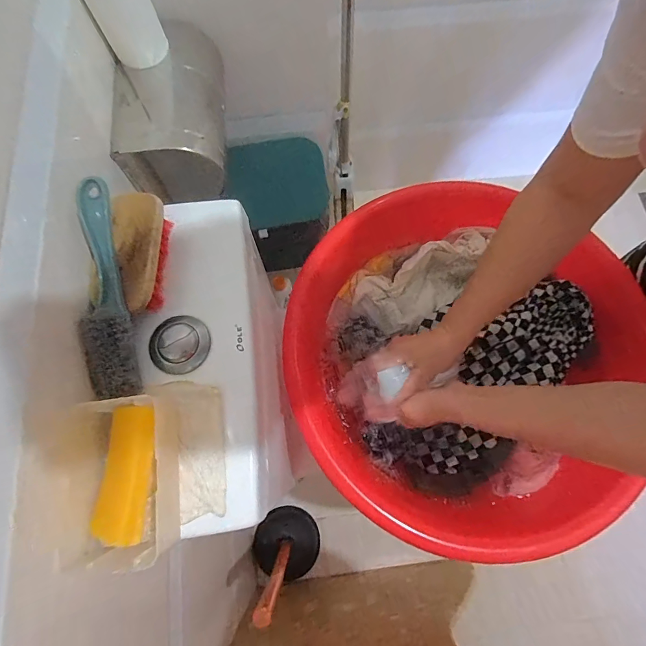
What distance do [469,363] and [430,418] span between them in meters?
0.152

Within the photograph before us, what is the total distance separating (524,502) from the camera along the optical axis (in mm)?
535

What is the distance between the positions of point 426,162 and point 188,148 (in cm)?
97.3

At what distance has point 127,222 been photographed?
1.276ft

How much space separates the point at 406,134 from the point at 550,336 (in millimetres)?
776

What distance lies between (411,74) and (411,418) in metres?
0.874

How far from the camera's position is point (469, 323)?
46.4 centimetres

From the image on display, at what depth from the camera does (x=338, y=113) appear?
2.705 feet

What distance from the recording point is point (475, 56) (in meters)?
0.940

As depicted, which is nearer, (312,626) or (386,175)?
(312,626)

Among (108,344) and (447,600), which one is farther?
(447,600)

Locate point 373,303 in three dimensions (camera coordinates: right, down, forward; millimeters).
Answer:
(84, -31, 630)

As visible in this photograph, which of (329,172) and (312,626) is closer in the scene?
(312,626)

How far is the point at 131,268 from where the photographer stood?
36.9 centimetres

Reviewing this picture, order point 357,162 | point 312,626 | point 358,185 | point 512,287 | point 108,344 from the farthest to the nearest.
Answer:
point 358,185
point 357,162
point 312,626
point 512,287
point 108,344

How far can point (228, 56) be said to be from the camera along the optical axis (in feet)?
1.874

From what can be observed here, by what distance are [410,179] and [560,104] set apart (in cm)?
45.6

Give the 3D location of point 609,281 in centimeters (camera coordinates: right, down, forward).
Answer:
(46.3, -6.8, 62.0)

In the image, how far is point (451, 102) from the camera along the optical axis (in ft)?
3.407

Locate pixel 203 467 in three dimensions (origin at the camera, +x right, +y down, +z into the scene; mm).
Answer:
(-106, 130, 343)

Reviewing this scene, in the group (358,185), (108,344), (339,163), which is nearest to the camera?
(108,344)

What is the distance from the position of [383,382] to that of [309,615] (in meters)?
0.557

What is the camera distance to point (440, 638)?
1.974 ft
